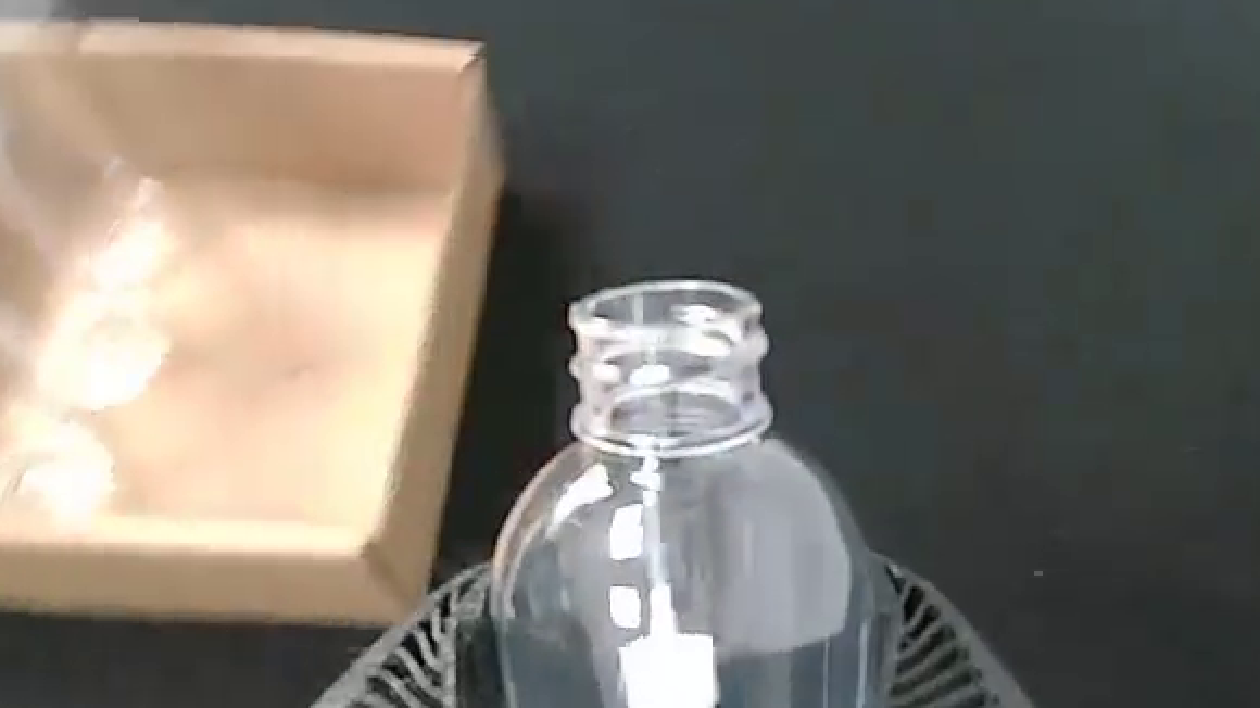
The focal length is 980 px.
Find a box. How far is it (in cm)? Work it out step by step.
Pixel: (316, 168)
Edges: (233, 616), (253, 28)
Size in the image = √((253 - 233)² + (616 - 28)²) = 588 px
Actual size ≈ 17.0 cm
Distance from the camera = focal length · actual size / size in the image = 980 · 17.0 / 588 = 28.3 cm
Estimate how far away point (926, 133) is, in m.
0.330
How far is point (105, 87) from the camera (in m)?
0.295
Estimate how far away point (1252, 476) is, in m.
0.267
